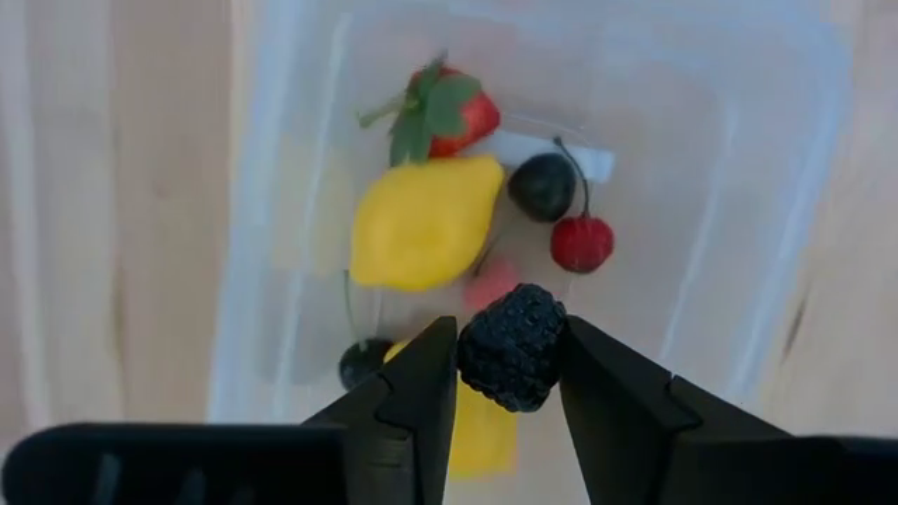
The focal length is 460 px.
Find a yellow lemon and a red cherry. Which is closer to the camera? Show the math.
Yellow lemon: pixel (420, 220), depth ~ 13.6 cm
Red cherry: pixel (580, 243), depth ~ 16.1 cm
Compare the depths: 13.6 < 16.1
Closer: yellow lemon
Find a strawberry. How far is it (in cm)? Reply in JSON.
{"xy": [445, 110], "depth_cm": 14.4}
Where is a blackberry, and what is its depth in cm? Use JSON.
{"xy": [512, 348], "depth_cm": 9.6}
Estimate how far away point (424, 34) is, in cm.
17.2
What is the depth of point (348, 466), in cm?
4.2
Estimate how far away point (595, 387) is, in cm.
7.9
